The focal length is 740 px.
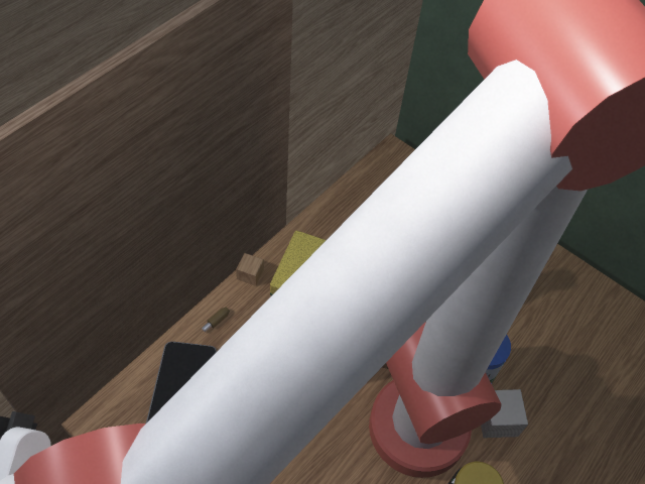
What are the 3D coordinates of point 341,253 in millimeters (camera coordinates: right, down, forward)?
(11, 7, 429)

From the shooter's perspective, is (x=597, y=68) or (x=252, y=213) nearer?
(x=597, y=68)

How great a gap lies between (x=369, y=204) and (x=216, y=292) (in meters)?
0.696

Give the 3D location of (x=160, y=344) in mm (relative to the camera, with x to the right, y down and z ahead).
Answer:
(-230, 146, 1056)

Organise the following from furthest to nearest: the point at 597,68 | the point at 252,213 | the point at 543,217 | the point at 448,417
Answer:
the point at 252,213, the point at 448,417, the point at 543,217, the point at 597,68

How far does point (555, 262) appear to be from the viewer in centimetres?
117.4

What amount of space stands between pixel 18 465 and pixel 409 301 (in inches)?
12.08

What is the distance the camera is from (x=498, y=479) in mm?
843

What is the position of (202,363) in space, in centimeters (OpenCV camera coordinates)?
(-16.8, 16.9, 103.4)

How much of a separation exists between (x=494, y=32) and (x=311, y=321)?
0.212m

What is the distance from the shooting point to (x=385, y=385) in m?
1.007

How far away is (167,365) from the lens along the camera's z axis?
1.030m

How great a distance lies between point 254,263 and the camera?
43.44 inches

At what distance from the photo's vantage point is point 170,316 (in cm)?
163.0

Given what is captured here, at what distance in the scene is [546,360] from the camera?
107.7cm

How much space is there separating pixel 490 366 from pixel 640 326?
303 mm

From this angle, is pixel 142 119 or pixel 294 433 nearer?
pixel 294 433

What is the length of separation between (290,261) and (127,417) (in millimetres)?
318

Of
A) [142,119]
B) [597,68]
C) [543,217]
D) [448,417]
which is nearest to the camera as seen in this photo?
[597,68]

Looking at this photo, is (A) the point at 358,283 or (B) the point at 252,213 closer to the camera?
(A) the point at 358,283

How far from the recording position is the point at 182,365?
1031 mm

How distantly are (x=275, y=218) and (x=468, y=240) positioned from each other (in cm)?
135.3

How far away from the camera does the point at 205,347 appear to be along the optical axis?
1048 millimetres
